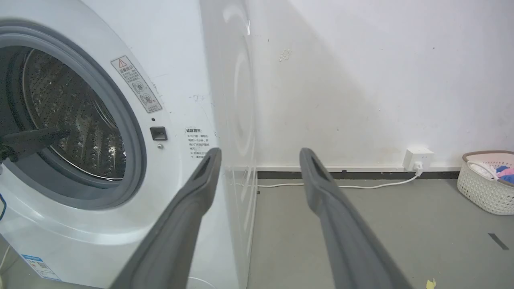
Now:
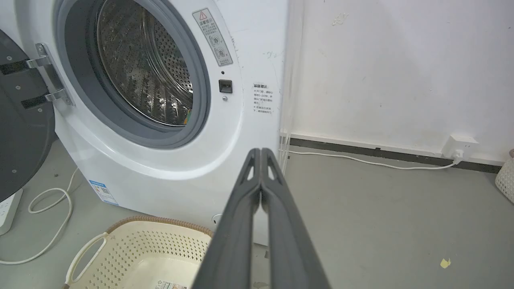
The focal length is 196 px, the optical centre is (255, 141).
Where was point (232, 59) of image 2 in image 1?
[160, 104]
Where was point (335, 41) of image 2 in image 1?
[285, 76]
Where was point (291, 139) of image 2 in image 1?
[259, 173]
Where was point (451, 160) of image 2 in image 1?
[413, 173]
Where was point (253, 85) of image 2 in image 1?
[185, 130]
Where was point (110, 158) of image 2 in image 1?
[41, 227]
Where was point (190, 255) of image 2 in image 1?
out of view
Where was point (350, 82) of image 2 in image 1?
[305, 111]
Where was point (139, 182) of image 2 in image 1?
[78, 251]
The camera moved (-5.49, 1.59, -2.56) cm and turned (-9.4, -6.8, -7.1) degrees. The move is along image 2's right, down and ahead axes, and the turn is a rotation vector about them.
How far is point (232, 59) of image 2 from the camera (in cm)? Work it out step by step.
In image 1: (160, 104)
Lens distortion: small
Corrected for the turn = (160, 104) rotated by (9.4, 6.8, 7.1) degrees = (191, 62)
Shift in x = 191 - 232 = -41 px
Pixels from centre = 191 - 255 = -64 px
Depth = (focal length * move right - pixels from centre * move ahead) / shift = (196 * (-5.49) - (-64) * (-2.56)) / (-41) = (-1076.04 - 163.84) / (-41) = -1239.88 / (-41) = 30.2 cm
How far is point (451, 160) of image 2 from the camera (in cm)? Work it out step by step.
In image 1: (413, 173)
Lens distortion: too large to triangulate
Depth ~ 80.1 cm
